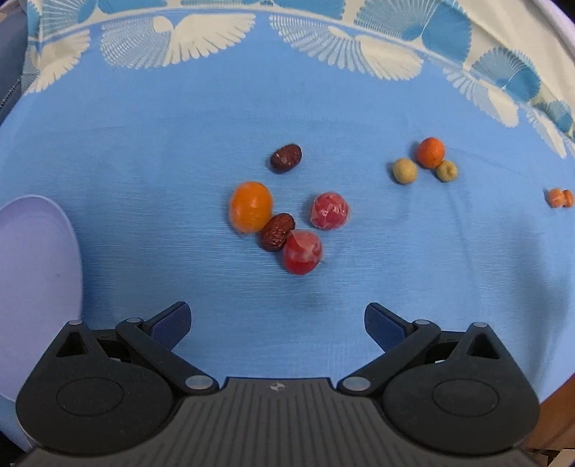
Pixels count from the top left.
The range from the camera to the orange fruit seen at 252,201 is 20.2 cm.
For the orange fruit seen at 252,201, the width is 3.3 cm.
